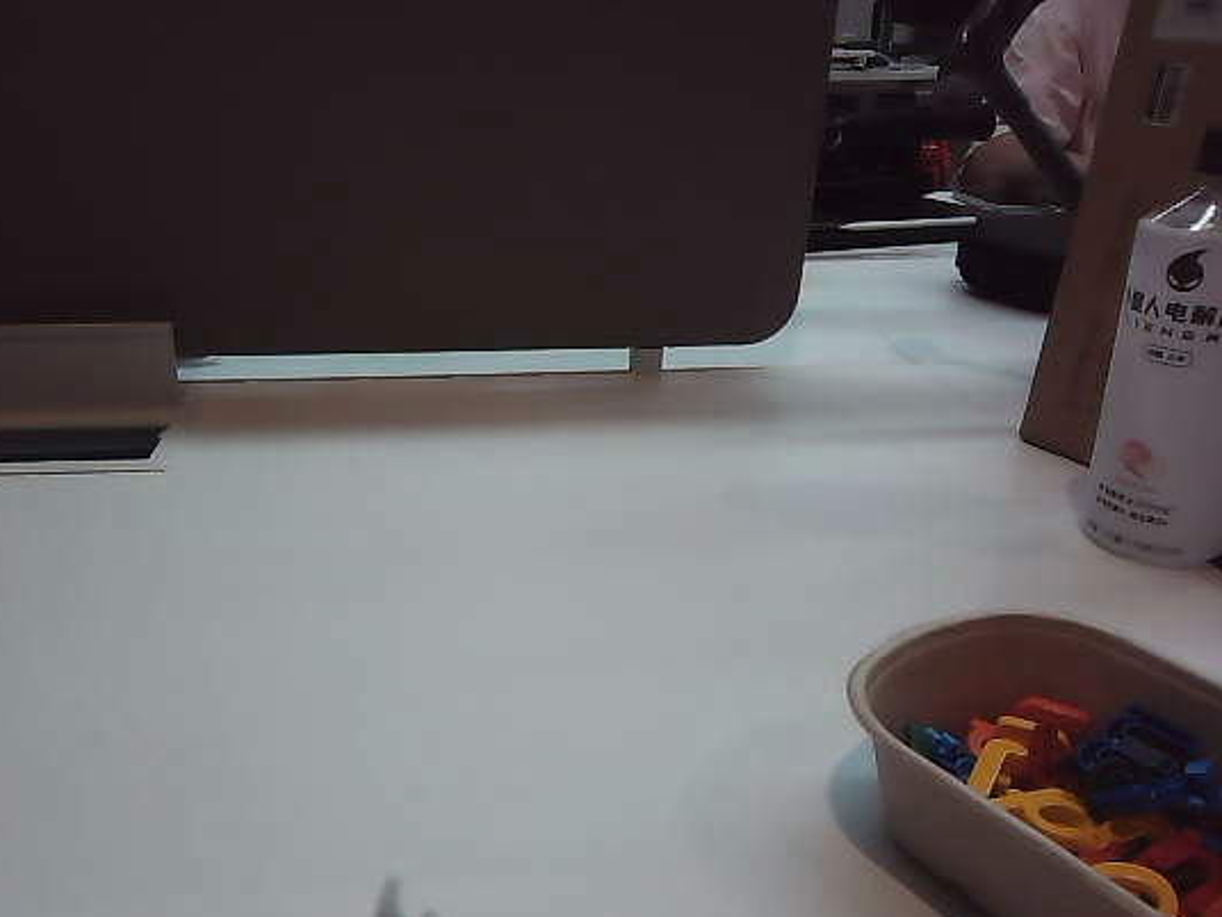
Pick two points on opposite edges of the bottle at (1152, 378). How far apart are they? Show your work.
Actual size: about 15.7 cm
Endpoints: (1152, 215), (1152, 562)
Apparent size = 562 - 215 = 347 px
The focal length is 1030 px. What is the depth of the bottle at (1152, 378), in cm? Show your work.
Depth = focal length * actual size / apparent size = 1030 * 15.7 / 347 = 46.6 cm
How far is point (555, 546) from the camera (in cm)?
50.7
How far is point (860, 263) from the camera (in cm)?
104.5
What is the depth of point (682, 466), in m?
0.593
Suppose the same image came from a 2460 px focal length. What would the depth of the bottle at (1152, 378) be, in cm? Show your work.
Depth = focal length * actual size / apparent size = 2460 * 15.7 / 347 = 111.3 cm
